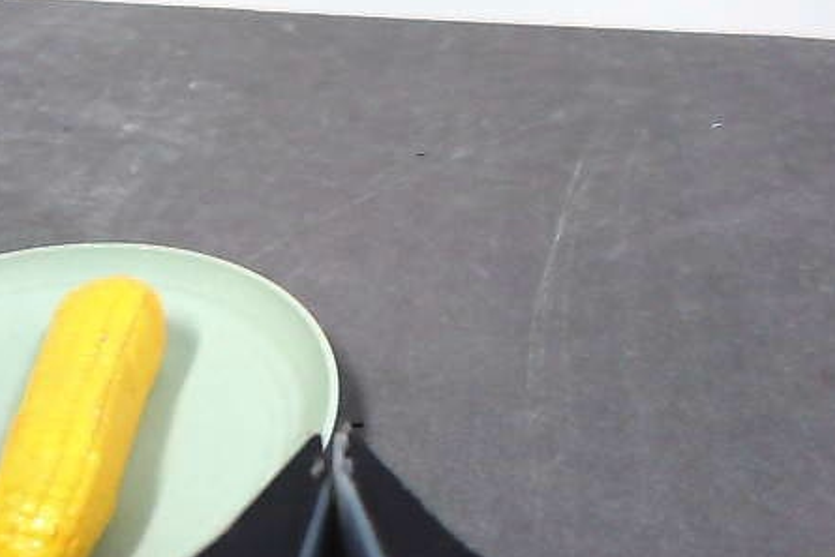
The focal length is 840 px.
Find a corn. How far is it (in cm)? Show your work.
Pixel: (53, 492)
Edge pixels: (15, 415), (128, 452)
Span in pixels = √((128 - 15)² + (452 - 415)²) = 119 px
True span ≈ 3.6 cm
Distance from the camera = focal length × true span / span in pixels = 840 × 3.6 / 119 = 25.4 cm
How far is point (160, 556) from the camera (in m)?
0.261
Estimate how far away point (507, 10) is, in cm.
74.7
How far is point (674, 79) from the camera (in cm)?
63.2
